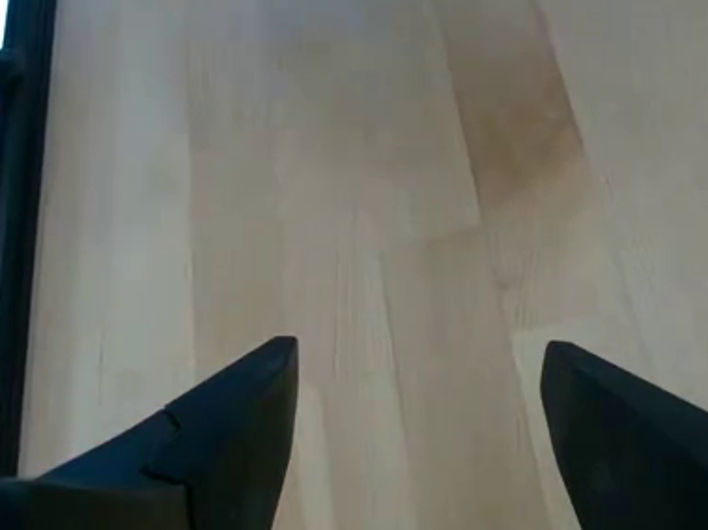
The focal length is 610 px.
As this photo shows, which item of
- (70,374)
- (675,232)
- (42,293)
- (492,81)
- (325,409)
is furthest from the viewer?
(42,293)

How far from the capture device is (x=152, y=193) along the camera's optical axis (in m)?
0.322

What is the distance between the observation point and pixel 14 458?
0.293 meters

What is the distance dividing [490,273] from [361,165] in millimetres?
82

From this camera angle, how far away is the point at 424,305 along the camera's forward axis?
25.2cm

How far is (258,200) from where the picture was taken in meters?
0.298

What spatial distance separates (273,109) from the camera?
31.3 cm

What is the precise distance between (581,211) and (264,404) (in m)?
0.196

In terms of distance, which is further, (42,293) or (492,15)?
(42,293)

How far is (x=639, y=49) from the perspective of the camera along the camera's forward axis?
256mm

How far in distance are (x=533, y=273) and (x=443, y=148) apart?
7.2cm

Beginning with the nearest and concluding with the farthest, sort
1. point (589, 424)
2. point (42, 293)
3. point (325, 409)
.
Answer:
point (589, 424), point (325, 409), point (42, 293)

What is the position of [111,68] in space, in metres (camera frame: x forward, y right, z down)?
(0.366, -0.146, -0.119)

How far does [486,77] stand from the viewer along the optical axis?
0.910ft

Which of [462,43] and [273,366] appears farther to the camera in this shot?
[462,43]

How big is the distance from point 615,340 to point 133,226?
0.239 metres

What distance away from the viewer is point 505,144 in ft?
0.863

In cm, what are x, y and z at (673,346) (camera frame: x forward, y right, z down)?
(21.5, 11.6, 2.9)

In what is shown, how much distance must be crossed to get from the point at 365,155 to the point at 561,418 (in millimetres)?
206

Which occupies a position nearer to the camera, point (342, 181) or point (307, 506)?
point (307, 506)

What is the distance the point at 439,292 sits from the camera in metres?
0.251

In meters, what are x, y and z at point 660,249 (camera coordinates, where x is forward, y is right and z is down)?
(0.227, 0.117, -0.006)
